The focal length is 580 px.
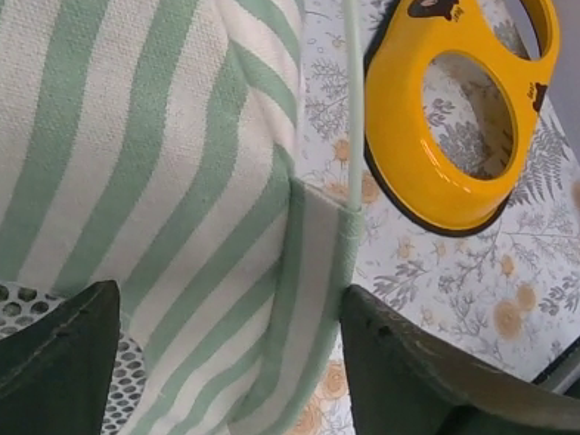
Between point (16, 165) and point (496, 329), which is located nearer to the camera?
point (16, 165)

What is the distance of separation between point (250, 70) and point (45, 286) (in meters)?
0.081

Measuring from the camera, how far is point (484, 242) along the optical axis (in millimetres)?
593

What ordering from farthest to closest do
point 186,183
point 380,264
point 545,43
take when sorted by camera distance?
point 545,43 > point 380,264 > point 186,183

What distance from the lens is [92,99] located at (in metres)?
0.116

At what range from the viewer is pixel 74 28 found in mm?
110

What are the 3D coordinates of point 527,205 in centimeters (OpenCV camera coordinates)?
(25.4, -1.3, 64.4)

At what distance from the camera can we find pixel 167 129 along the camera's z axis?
0.121m

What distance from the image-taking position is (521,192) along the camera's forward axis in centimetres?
64.4

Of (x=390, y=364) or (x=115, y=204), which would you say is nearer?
(x=390, y=364)

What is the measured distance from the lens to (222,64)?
124 millimetres

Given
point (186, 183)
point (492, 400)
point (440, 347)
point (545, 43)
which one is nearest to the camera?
point (492, 400)

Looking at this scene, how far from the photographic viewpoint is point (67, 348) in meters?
0.100

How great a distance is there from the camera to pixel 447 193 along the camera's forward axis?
0.533 meters

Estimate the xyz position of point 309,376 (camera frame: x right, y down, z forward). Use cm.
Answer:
(0.6, 5.1, 18.4)

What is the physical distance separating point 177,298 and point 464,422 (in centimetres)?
11.4

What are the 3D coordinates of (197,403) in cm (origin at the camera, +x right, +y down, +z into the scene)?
(-3.8, 7.5, 22.9)

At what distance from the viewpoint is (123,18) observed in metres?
0.112

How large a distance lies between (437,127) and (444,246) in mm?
123

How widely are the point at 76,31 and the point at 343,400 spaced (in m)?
0.400

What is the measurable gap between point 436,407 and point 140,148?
3.10 inches

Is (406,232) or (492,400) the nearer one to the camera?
(492,400)

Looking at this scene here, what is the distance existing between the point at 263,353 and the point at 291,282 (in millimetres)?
48
